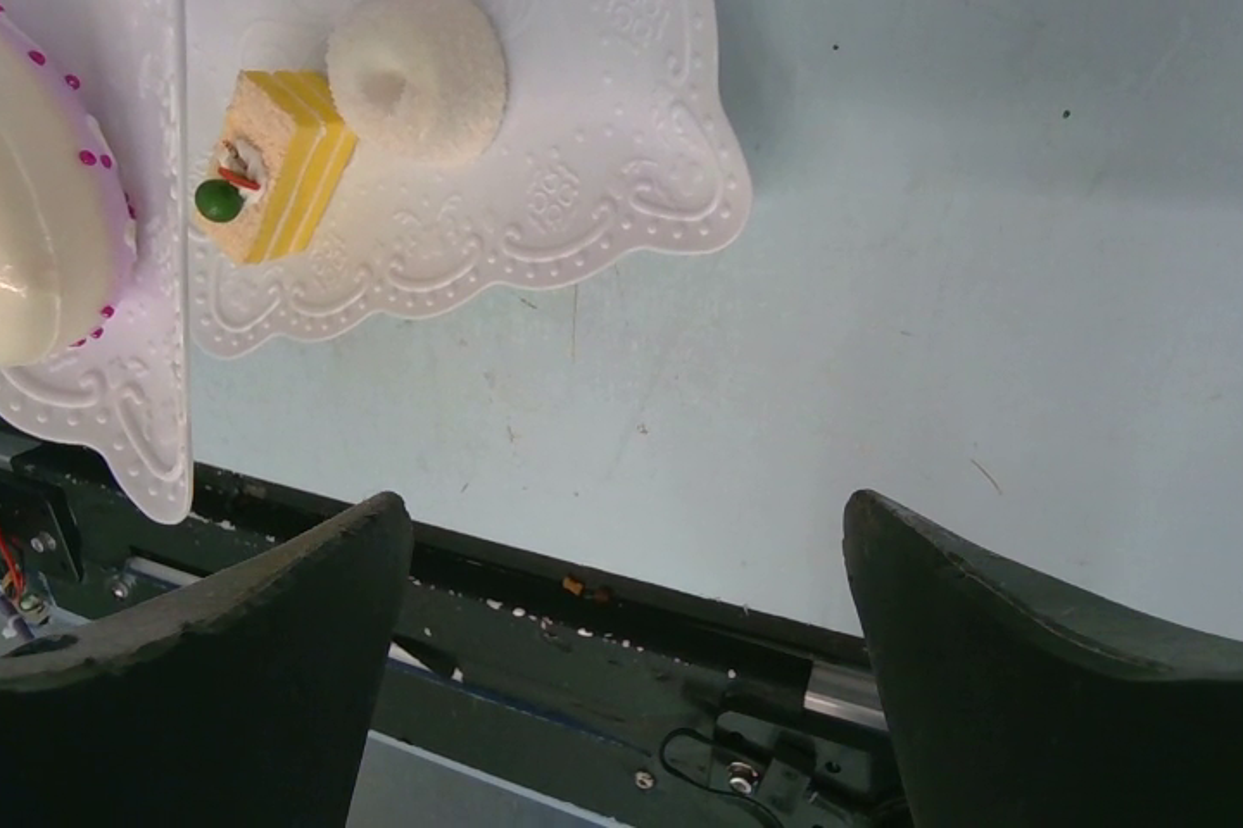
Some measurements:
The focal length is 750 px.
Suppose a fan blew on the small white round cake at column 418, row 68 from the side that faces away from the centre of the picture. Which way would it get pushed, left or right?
right

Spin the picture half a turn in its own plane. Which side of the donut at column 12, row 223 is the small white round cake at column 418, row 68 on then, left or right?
left

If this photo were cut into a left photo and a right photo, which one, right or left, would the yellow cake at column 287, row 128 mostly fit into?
left

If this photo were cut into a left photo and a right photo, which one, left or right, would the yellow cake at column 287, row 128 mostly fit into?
left

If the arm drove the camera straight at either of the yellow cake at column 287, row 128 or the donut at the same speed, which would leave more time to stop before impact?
the yellow cake

